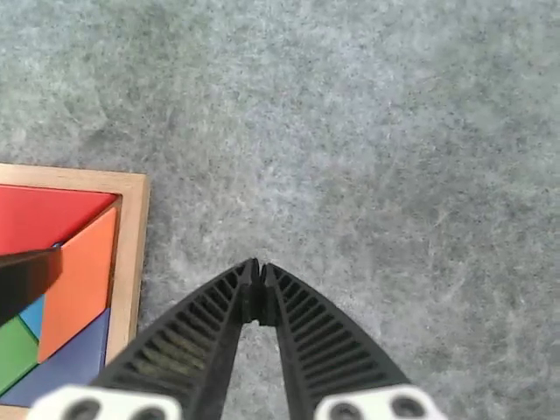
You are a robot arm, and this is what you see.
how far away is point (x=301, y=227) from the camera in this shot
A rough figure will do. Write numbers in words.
nineteen centimetres
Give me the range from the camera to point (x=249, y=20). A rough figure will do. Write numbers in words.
twenty centimetres
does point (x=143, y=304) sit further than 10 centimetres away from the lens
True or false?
true
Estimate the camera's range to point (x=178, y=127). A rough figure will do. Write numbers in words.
twenty centimetres
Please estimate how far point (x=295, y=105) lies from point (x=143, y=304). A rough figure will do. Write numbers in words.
twelve centimetres
